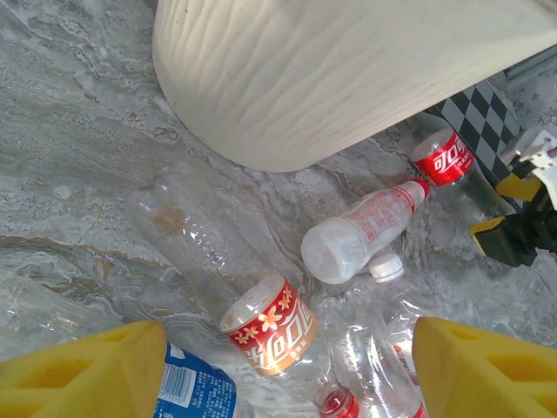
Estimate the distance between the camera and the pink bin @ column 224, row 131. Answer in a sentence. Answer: There isn't a pink bin in this view.
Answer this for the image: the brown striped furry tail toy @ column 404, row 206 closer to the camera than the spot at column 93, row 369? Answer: I don't see the brown striped furry tail toy anywhere in the frame.
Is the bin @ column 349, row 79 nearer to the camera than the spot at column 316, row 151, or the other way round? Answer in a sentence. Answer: The bin @ column 349, row 79 is nearer.
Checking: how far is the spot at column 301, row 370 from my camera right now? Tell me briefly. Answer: Looks like 30.3 cm.
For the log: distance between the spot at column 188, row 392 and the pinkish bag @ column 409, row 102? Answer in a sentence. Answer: The camera can't see the pinkish bag from here.
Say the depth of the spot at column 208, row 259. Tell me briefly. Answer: Looks like 28.8 cm.
